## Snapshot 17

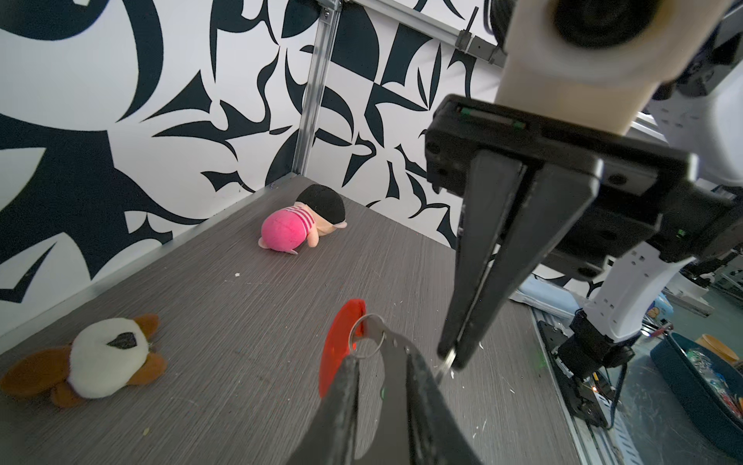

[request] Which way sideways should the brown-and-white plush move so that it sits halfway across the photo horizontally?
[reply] Right.
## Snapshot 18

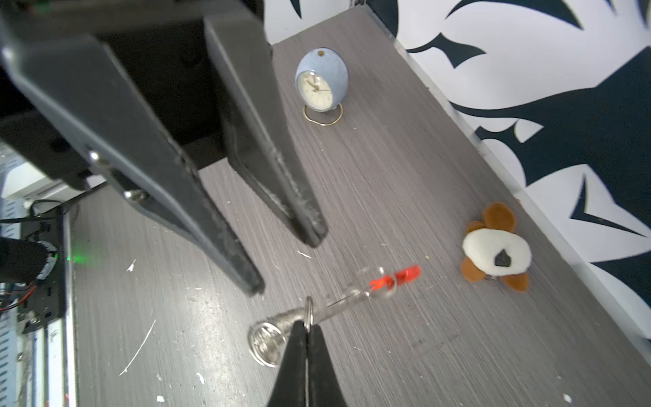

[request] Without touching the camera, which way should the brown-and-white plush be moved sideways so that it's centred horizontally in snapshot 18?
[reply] Left.
